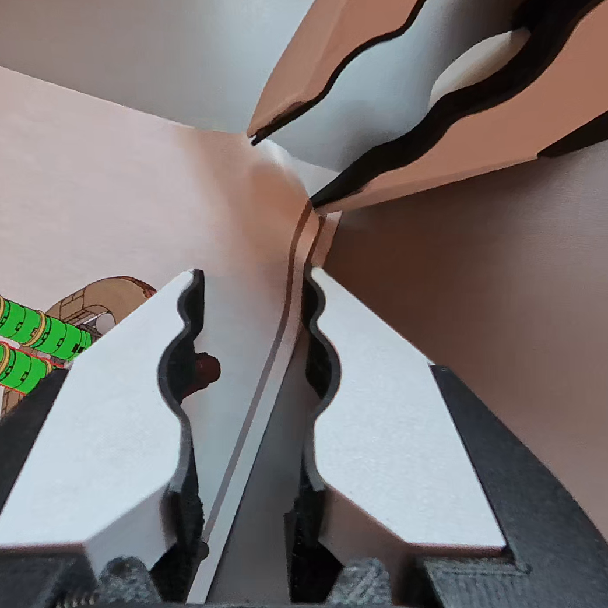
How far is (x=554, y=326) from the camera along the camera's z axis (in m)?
0.159

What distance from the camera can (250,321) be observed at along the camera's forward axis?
0.497 feet

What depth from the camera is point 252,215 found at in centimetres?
16.1

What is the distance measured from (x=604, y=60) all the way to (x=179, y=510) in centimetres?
13.4

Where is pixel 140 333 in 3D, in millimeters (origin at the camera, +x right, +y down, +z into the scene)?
(-37, 6, 100)

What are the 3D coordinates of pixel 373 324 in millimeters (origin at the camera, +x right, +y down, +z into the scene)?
(15, 5, 109)

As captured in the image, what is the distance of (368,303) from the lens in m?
0.156

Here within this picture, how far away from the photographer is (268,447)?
142 mm

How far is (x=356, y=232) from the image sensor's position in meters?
0.162

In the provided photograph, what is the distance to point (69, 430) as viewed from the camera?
0.250ft

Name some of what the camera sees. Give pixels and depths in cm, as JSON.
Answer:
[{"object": "instruction booklet", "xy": [36, 191], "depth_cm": 15.7}, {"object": "grey bench", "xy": [545, 361], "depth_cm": 15.5}]

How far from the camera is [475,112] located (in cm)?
12.6

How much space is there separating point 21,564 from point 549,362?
15.0cm

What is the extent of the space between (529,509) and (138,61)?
0.185 metres
